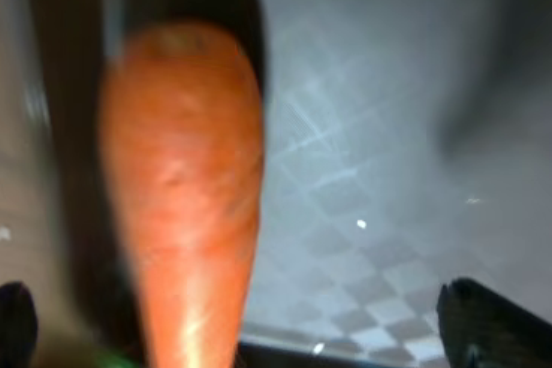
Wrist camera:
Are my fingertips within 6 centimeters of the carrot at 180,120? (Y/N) Y
